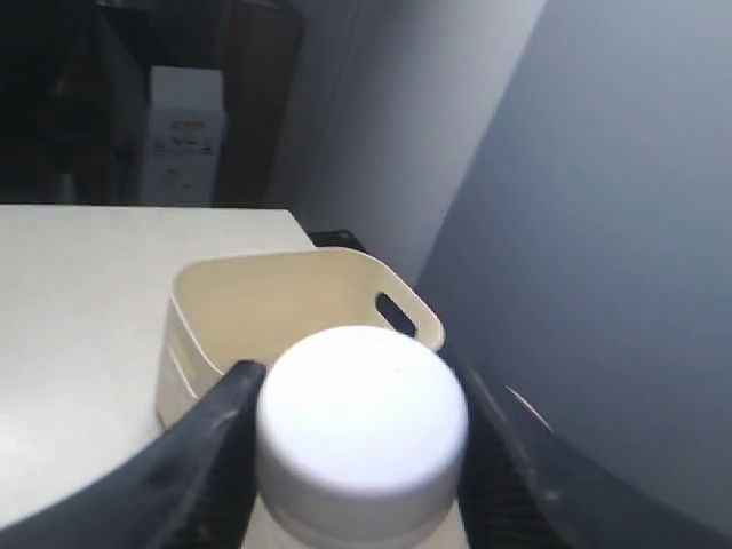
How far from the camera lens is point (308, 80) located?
1.72 m

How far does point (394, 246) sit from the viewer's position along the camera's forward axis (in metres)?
1.33

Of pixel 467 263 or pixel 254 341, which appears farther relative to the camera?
pixel 467 263

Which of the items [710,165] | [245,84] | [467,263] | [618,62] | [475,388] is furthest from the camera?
[245,84]

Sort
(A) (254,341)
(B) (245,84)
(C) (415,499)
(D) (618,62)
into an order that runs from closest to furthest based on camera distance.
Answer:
(C) (415,499), (A) (254,341), (D) (618,62), (B) (245,84)

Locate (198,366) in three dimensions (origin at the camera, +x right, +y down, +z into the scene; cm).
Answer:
(-12.6, 8.7, 42.9)

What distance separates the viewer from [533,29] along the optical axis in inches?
37.22

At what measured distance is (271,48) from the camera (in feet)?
5.67

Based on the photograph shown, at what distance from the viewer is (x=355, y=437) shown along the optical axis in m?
0.09

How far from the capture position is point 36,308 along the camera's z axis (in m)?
0.61

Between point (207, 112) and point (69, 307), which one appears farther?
point (207, 112)

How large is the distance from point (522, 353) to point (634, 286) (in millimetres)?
238

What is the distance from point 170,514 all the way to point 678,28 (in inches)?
34.38

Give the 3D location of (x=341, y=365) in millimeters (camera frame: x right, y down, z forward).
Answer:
(-4, 21, 105)

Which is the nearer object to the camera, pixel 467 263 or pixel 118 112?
pixel 467 263

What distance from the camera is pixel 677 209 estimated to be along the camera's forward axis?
29.82 inches

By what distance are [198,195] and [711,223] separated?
1339 mm

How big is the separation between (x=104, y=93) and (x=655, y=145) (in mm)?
1636

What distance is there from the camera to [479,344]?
1061 mm

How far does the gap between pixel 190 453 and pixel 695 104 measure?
82.8cm

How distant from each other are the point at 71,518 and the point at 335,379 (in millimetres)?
48

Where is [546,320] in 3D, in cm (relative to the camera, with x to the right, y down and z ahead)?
(30.0, 11.5, 93.4)

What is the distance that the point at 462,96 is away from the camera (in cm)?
112.1
